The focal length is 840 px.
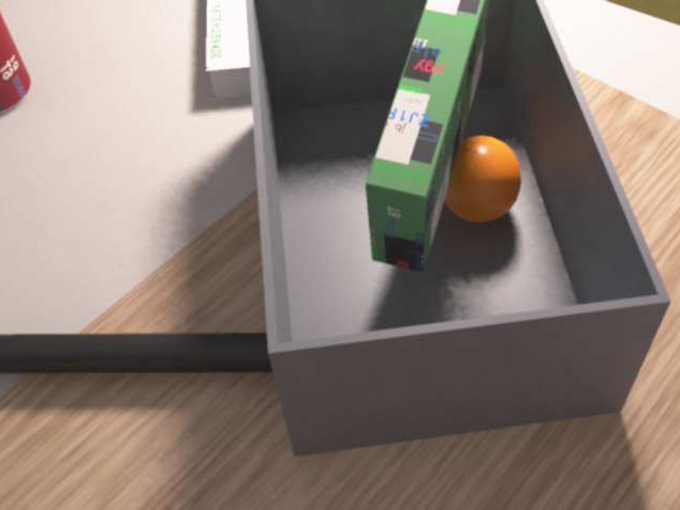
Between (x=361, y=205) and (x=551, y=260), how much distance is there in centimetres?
14.2

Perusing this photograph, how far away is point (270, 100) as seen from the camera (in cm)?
66.6

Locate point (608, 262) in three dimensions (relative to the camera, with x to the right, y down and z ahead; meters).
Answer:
(0.156, 0.005, 0.479)

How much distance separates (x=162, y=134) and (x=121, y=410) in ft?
0.797

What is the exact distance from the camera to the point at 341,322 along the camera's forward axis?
21.70 inches

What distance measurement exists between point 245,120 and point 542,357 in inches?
13.48

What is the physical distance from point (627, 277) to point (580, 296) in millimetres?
91

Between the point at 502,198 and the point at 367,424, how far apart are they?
18.3cm

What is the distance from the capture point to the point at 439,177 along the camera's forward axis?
485mm

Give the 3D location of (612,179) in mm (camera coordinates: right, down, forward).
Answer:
(151, -42, 459)

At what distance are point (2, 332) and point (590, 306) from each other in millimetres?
383

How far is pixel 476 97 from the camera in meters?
0.675

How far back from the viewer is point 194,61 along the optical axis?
726 mm

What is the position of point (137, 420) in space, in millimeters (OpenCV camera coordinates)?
(-124, 102, 521)

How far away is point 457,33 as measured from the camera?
0.491m

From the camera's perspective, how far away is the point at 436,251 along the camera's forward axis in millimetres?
582

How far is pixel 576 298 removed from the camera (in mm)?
550

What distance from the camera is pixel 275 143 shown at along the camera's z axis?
0.655m
